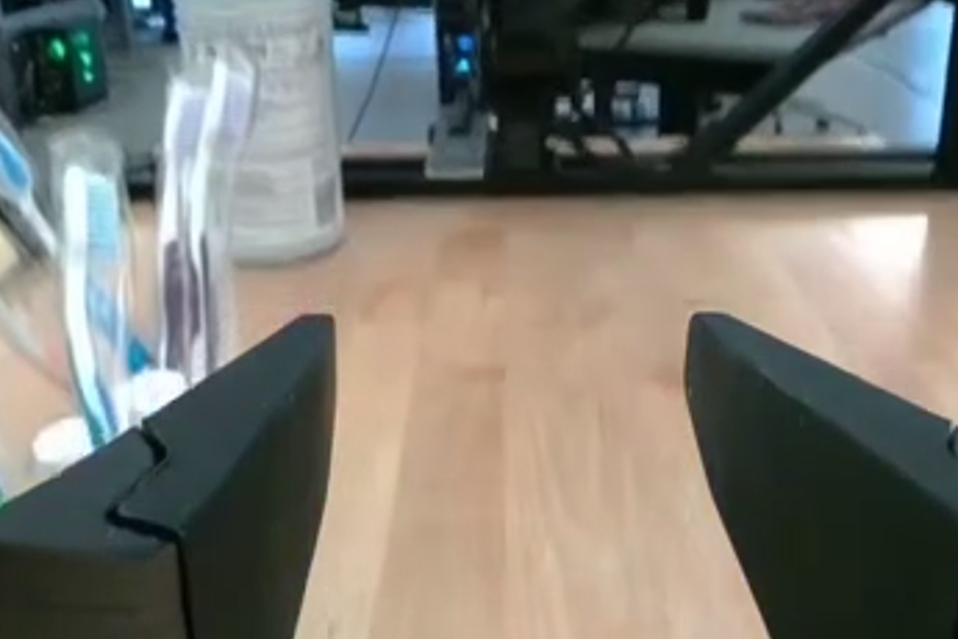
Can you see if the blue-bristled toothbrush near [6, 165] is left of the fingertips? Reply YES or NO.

YES

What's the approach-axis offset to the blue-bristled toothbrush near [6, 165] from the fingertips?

about 20.6 centimetres

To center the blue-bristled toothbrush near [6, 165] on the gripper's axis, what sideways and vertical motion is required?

left 16.0 centimetres / down 4.7 centimetres

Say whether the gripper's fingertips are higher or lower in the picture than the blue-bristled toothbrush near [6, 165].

lower

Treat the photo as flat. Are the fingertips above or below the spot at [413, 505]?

above

